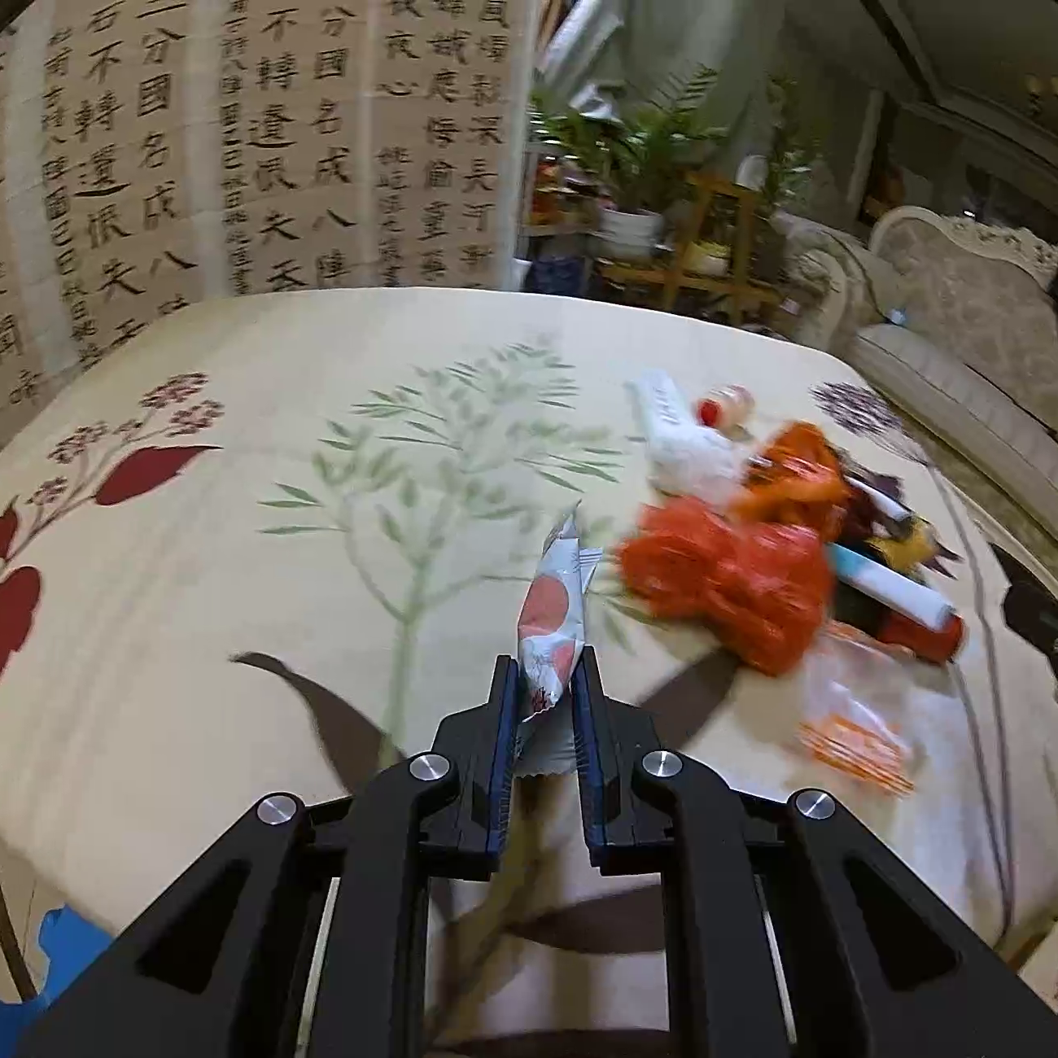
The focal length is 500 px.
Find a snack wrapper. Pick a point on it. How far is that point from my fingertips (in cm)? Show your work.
Where the fingertips would meet: at (542, 676), depth ≈ 13.1 cm
Snack wrapper: at (553, 626), depth ≈ 11.9 cm
Forward = object depth - fingertip depth = 11.9 - 13.1 = -1.2 cm
Right of the fingertips ≈ 0.2 cm
Down from the fingertips ≈ -1.6 cm
Total distance = √(forward² + right² + down²) = √((-1.2)² + 0.2² + (-1.6)²) = 2.0 cm
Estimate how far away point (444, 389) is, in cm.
30.0
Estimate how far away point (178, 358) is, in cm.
32.7
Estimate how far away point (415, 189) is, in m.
0.758
